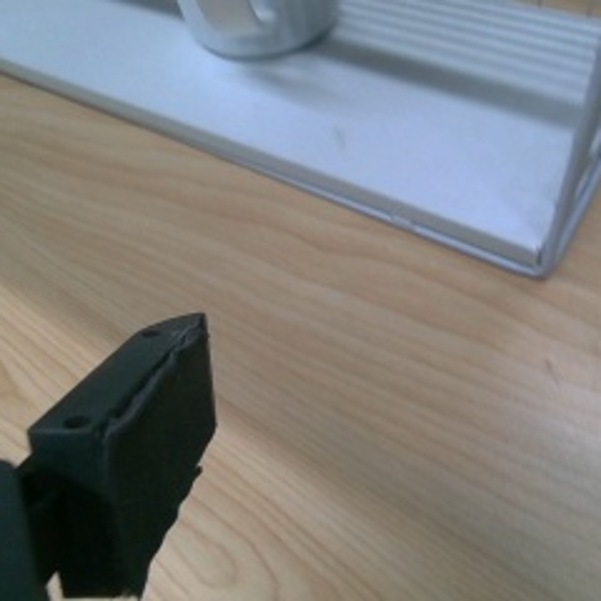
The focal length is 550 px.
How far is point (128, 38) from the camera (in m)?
0.29
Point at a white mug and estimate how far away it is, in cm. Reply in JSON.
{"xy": [244, 28], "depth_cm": 26.5}
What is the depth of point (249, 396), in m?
0.18
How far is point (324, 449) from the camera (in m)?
0.17
